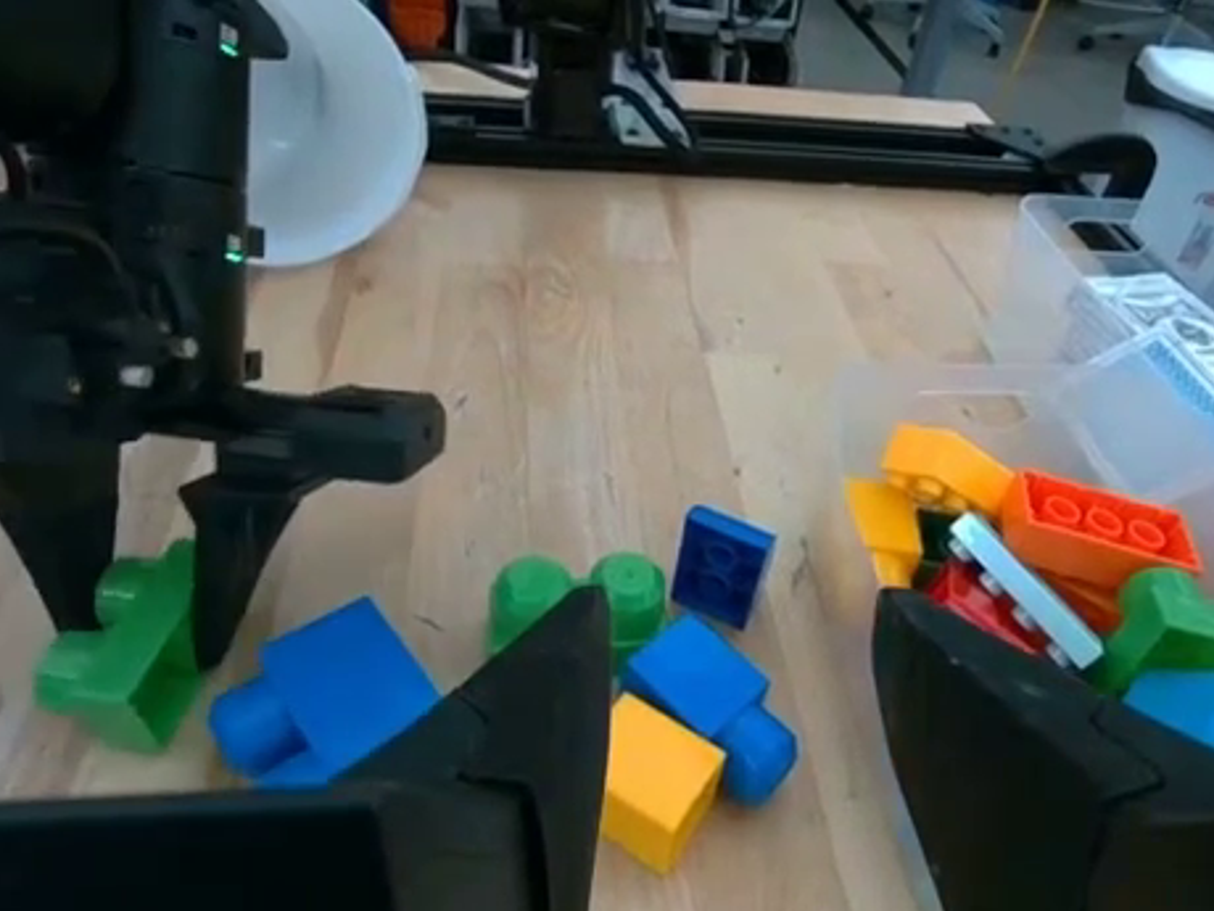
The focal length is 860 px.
Operator: Would a block dropped immediately to the image-right of the orange block near (956,481) crowd the space between the orange block near (956,481) and the green block near (1183,632)?
Robot: yes
Operator: Between the yellow block near (661,761) and the green block near (1183,632), which would min() with key set to pixel x return, the green block near (1183,632) or the yellow block near (661,761)?
Robot: the yellow block
Operator: To push the yellow block near (661,761) away from the orange block near (956,481), which side of the yellow block near (661,761) does my hand go on, right or left, from the camera's view?
Robot: right
